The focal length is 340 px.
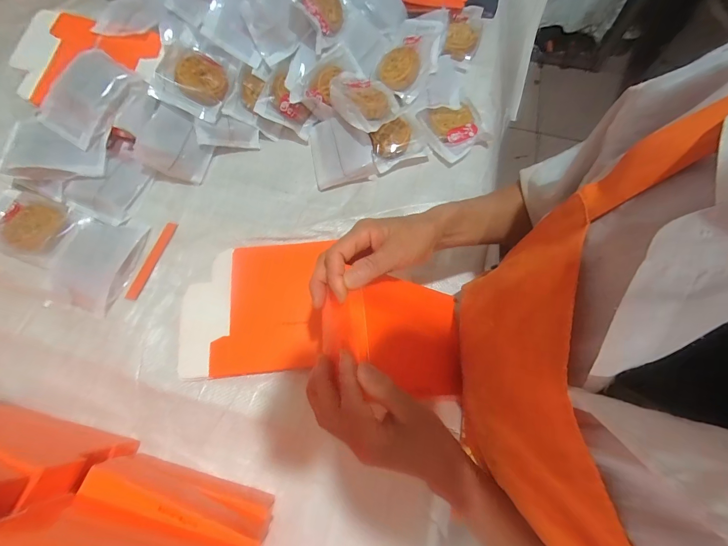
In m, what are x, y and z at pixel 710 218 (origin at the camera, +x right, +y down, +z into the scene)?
(0.142, -0.022, 0.138)

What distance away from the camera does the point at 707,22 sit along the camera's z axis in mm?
1173

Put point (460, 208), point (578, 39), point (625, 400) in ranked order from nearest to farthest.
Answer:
point (625, 400)
point (460, 208)
point (578, 39)

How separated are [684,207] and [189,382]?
48.1 centimetres

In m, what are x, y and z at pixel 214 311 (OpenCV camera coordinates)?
(-0.194, 0.050, 0.436)

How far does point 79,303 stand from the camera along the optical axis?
434mm

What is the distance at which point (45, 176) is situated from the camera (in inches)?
18.42

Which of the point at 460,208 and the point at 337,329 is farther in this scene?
the point at 460,208

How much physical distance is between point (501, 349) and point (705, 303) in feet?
0.424

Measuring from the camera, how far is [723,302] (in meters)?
0.136

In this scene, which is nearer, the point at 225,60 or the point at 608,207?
the point at 608,207

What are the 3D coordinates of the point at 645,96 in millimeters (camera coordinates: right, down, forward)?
(167, -105, 200)

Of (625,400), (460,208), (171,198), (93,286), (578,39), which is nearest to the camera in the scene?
(625,400)

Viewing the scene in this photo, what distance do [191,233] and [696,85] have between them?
20.27 inches

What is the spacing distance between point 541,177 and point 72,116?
600mm

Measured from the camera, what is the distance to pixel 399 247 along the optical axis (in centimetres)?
28.4

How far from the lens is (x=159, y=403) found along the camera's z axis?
41.0cm

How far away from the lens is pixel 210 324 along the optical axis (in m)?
0.431

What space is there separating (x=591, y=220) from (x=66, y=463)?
0.455 meters

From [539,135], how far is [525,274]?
4.501 feet

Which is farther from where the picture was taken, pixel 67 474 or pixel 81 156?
pixel 81 156

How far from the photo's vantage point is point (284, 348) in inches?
16.45

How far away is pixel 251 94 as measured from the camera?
0.511 m
